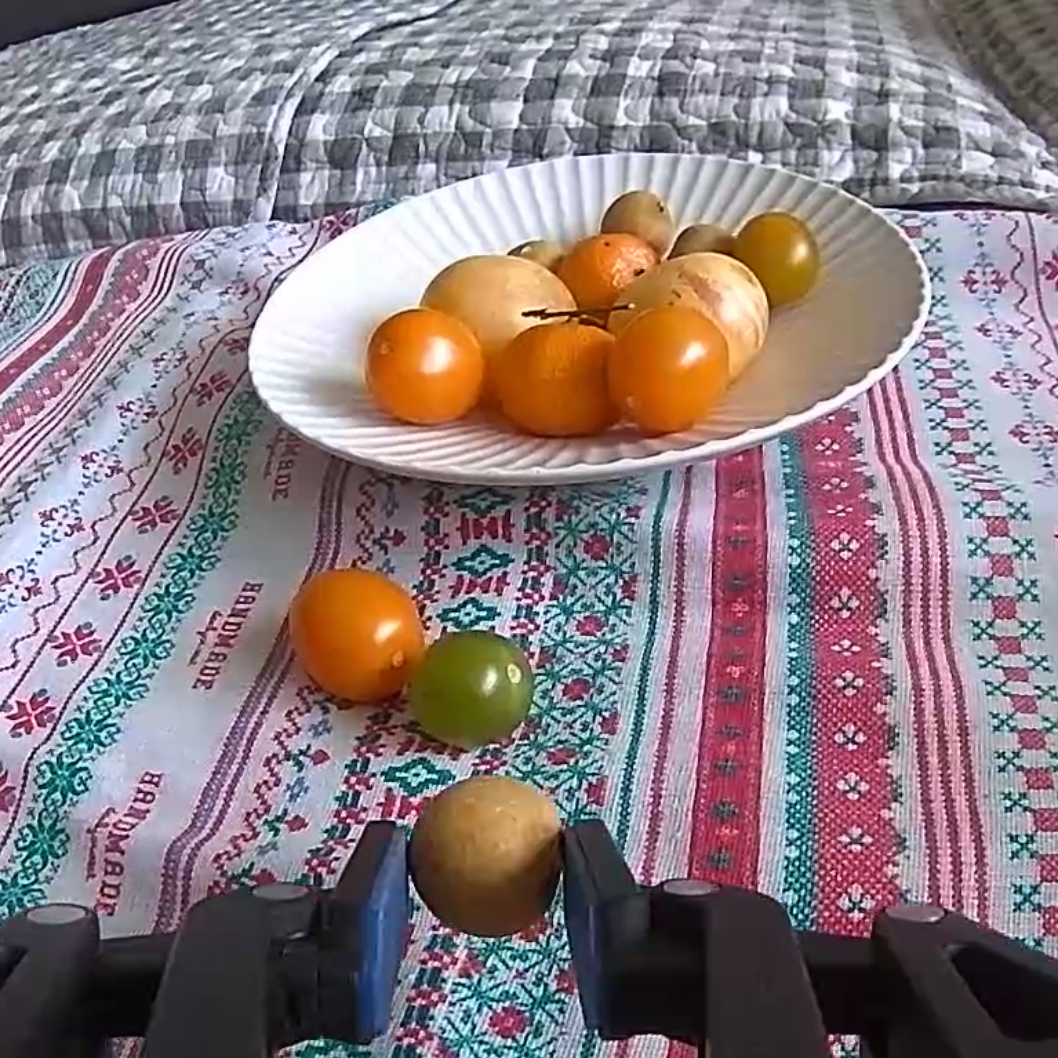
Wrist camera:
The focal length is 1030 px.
<question>Would it be incorrect to say the green tomato located at column 472, row 689 sits farther from the lens than the round brown fruit located at column 487, row 837?</question>
<answer>No</answer>
<question>A time-of-flight sensor at the camera times light round trips. Which gives the shorter round trip: the green tomato located at column 472, row 689 or the round brown fruit located at column 487, row 837?</question>
<answer>The round brown fruit</answer>
